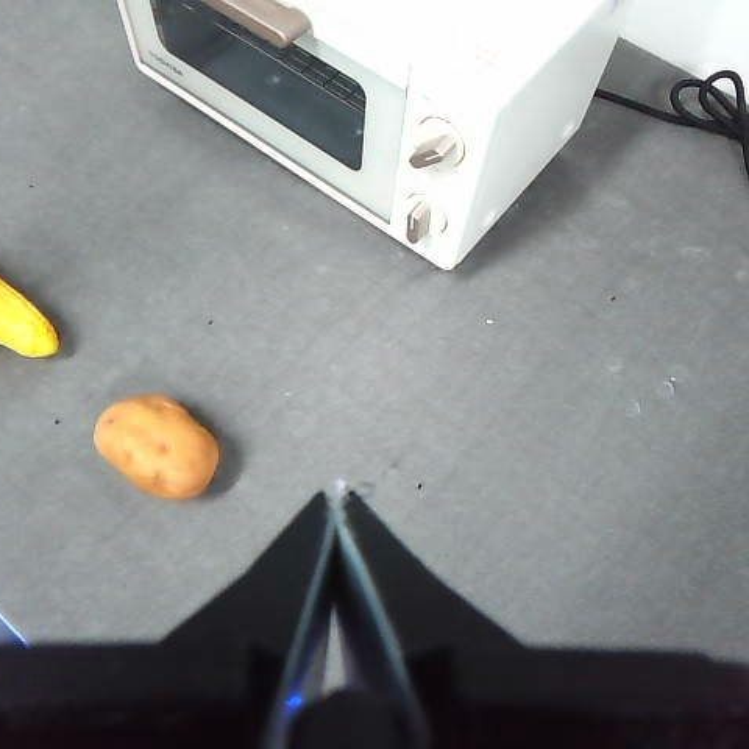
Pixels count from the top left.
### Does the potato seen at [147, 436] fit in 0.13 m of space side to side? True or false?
True.

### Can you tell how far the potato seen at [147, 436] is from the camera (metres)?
Estimated at 0.480 m.

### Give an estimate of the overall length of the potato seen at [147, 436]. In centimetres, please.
Probably 8.8 cm.

